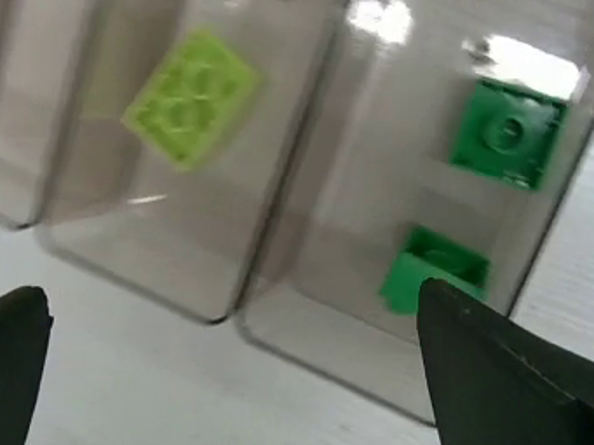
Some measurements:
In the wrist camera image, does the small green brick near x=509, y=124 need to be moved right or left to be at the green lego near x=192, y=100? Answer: Left.
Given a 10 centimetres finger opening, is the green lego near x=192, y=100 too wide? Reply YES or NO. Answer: NO.
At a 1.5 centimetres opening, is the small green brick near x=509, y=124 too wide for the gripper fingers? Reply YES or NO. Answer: YES.
